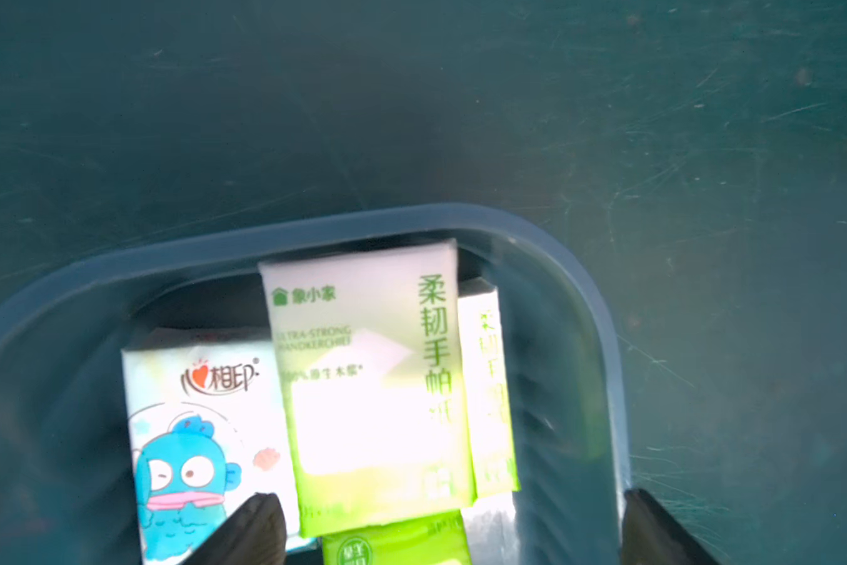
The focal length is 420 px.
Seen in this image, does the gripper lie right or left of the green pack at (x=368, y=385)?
Right.

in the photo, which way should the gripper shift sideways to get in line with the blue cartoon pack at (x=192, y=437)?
Left.

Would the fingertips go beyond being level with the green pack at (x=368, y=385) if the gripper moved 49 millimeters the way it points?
Yes.

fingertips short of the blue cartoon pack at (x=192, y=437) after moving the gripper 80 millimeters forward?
No.

